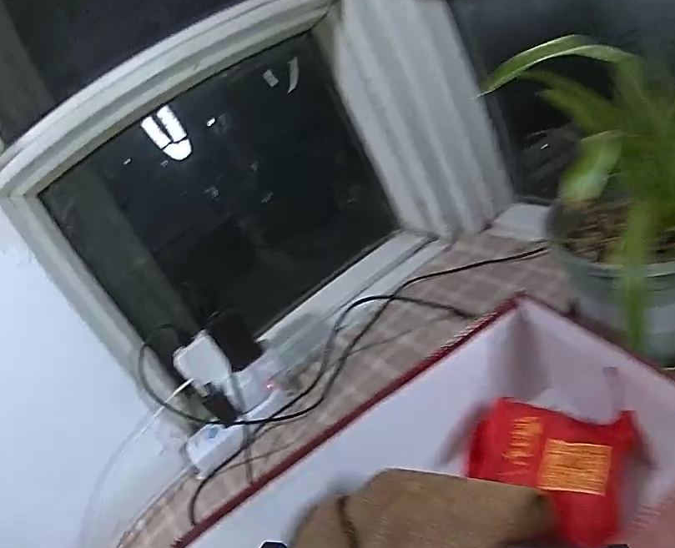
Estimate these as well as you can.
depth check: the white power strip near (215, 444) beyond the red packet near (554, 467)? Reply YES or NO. YES
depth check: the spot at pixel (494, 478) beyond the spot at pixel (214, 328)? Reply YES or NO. NO
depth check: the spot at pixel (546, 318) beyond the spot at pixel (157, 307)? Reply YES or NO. NO
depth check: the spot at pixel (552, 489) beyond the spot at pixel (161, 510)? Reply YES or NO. NO
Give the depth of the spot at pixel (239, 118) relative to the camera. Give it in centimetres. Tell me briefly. It's roughly 56.1 cm from the lens.
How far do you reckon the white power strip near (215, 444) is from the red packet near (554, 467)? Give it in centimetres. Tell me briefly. About 34.8 cm apart.
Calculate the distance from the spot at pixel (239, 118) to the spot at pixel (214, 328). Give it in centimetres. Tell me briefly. Straight line: 23.5 cm.
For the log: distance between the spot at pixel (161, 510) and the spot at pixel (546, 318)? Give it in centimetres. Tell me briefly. approx 43.7 cm
